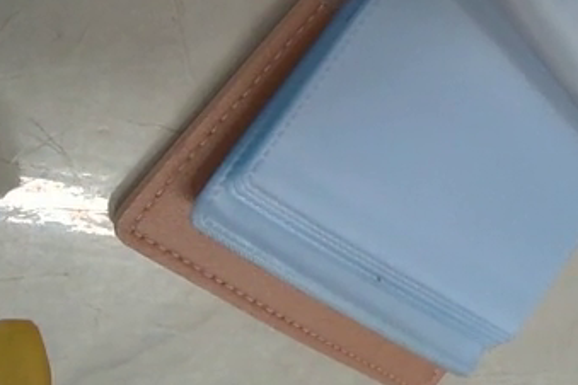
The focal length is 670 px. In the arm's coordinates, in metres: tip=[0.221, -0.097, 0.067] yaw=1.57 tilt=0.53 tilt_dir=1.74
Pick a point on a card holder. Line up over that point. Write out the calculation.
Card holder: at (152, 217)
Spot straight below the gripper: (247, 226)
Error right in the image ≈ -0.014 m
Error up in the image ≈ 0.000 m
Image right, in the arm's axes = (cos(yaw), sin(yaw)) = (cos(1.57), sin(1.57)) = (0.001, 1.000)
Image up, in the arm's axes = (-sin(yaw), cos(yaw)) = (-1.000, 0.001)
Move = error right × image right + error up × image up = -0.014 × (0.001, 1.000) + 0.000 × (-1.000, 0.001) = (0.000, -0.014) m
Goal = tip + move = (0.221, -0.097) + (0.000, -0.014) = (0.221, -0.111) m
Length of the move = √(0.000² + (-0.014)²) = 0.014 m
Lined up already (within 0.02 m)? 0.014 < 0.02, so yes
